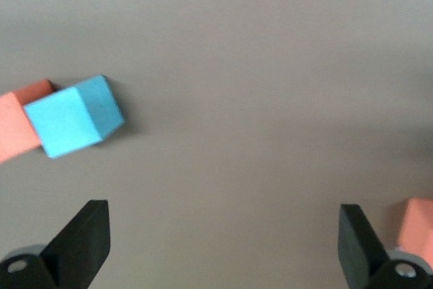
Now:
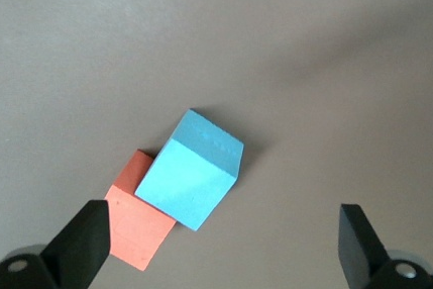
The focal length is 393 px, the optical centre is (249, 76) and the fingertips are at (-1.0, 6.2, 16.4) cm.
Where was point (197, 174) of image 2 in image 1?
[77, 121]
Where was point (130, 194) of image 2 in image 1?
[20, 105]
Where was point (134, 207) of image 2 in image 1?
[17, 115]
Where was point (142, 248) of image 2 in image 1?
[3, 147]
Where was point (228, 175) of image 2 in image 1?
[97, 134]
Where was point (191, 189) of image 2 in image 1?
[66, 128]
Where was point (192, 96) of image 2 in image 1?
[109, 67]
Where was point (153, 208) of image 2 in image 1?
[30, 125]
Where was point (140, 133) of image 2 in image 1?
[55, 69]
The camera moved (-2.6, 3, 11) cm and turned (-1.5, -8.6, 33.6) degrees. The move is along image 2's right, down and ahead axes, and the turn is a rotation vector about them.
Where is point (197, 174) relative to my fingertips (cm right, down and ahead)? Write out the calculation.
In image 1: (77, 121)
Lens distortion: small, but the shift is too small to rely on once the turn is undone
Estimated depth ≈ 30.0 cm
Right of the camera = (x - centre x) × depth / focal length = (197 - 249) × 30.0 / 393 = -4.0 cm
Down from the camera = (y - centre y) × depth / focal length = (174 - 76) × 30.0 / 393 = 7.5 cm
Offset = (right, down, depth) - fingertips = (-4.0, 7.5, 30.0) - (-1.0, 6.2, 16.4) = (-3.0, 1.3, 13.6) cm
Between the fingers? no
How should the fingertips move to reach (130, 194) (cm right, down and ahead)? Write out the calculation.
In image 1: (20, 105)
Lens distortion: small
Without the rotation = (20, 105) rotated by (1.5, 8.6, -33.6) degrees = (137, 191)
Parallax in x = 137 - 130 = 7 px, too small to triangulate
Estimated depth ≈ 31.1 cm
Right of the camera = (x - centre x) × depth / focal length = (130 - 249) × 31.1 / 393 = -9.4 cm
Down from the camera = (y - centre y) × depth / focal length = (194 - 76) × 31.1 / 393 = 9.3 cm
Offset = (right, down, depth) - fingertips = (-9.4, 9.3, 31.1) - (-1.0, 6.2, 16.4) = (-8.4, 3.1, 14.7) cm
Between the fingers? no
